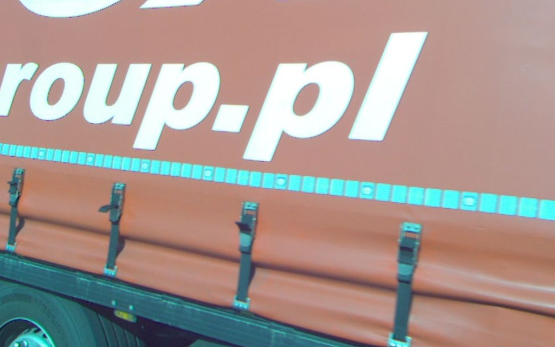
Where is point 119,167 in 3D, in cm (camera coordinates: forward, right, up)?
(243, -63, 2)

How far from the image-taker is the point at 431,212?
1.89 meters

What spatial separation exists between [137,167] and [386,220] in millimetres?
989

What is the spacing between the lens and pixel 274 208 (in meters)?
2.55

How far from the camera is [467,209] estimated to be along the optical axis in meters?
1.81

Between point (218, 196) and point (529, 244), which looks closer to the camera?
point (529, 244)

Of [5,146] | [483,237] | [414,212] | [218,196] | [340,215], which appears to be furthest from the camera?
[5,146]

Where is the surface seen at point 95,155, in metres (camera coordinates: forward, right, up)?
(2.52, -0.76, 0.07)

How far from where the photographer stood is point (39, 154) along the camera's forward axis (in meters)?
2.77

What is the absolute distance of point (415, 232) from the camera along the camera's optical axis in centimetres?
225

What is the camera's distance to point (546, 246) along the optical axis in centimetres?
198

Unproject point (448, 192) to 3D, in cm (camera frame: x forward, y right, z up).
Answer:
(224, 64, -7)

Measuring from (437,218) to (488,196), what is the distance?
1.04 feet

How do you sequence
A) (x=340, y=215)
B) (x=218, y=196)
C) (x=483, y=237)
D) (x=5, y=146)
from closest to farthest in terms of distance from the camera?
(x=483, y=237) < (x=340, y=215) < (x=218, y=196) < (x=5, y=146)

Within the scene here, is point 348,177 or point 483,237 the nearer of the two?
point 483,237

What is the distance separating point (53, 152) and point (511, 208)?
6.33ft

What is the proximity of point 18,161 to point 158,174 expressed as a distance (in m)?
1.07

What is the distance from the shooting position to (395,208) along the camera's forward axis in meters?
1.95

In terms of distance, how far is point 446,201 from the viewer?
1.99 meters

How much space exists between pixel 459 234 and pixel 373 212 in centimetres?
48

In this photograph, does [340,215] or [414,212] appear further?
[340,215]

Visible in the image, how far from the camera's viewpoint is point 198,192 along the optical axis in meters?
2.67

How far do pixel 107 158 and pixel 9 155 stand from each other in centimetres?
72
